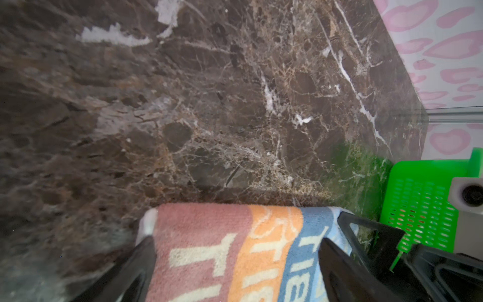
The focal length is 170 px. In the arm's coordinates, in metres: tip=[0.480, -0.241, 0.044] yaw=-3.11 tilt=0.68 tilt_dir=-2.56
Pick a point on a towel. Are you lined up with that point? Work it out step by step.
Towel: pixel (209, 248)
Spot straight below the gripper: (215, 230)
Error right in the picture ≈ -0.004 m
Error up in the picture ≈ -0.012 m
Picture right, in the arm's axes = (cos(yaw), sin(yaw)) = (cos(-3.11), sin(-3.11)) = (-1.000, -0.032)
Picture up, in the arm's axes = (-sin(yaw), cos(yaw)) = (0.032, -1.000)
Move = error right × picture right + error up × picture up = -0.004 × (-1.000, -0.032) + (-0.012) × (0.032, -1.000) = (0.004, 0.012) m
New position = tip + move = (0.480, -0.241) + (0.004, 0.012) = (0.484, -0.229) m
Distance to move = √(0.004² + 0.012²) = 0.013 m
Lined up (within 0.02 m)? 0.013 < 0.02, so yes
